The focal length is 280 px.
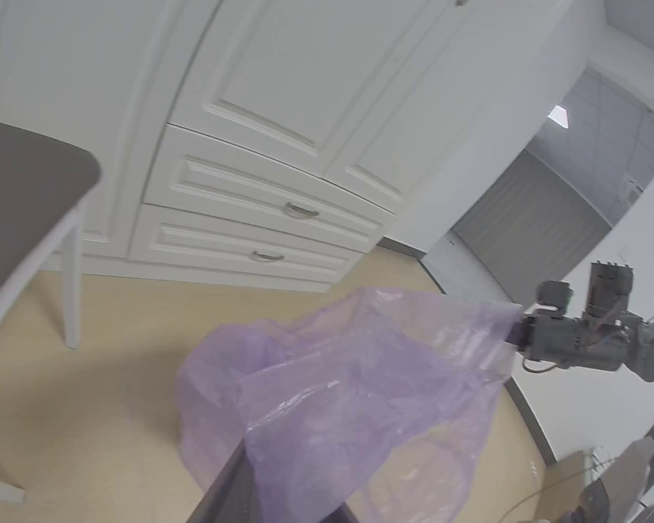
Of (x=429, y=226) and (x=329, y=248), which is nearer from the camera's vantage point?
(x=329, y=248)

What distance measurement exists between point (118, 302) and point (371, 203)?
2.566ft

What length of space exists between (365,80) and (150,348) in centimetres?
78.9

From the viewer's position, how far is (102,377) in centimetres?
42.5

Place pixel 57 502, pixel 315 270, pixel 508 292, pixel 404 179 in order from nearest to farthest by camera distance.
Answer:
pixel 57 502, pixel 404 179, pixel 315 270, pixel 508 292

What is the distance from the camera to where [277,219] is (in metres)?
0.746

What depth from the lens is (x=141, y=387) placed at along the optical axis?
0.470 m

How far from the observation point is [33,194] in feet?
0.534

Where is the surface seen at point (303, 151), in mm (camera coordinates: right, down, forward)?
(-50, -257, 634)

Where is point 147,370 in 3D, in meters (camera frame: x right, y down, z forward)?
(-0.396, 0.242, 0.505)

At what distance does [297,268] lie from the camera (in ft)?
3.147

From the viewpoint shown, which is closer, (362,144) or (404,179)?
(362,144)

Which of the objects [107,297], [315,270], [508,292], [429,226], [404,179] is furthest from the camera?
[508,292]

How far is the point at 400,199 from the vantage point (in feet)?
3.067

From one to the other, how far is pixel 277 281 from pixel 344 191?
15.65 inches

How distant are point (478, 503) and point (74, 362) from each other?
152.4 centimetres

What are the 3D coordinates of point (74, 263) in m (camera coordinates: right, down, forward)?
(-0.376, -0.006, 0.311)

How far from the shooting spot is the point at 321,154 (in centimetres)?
66.5

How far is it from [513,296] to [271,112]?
669.7cm

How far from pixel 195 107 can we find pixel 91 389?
597 millimetres

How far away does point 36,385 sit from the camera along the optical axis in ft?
1.029

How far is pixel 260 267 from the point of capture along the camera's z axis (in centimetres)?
86.6

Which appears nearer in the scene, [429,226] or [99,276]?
[99,276]
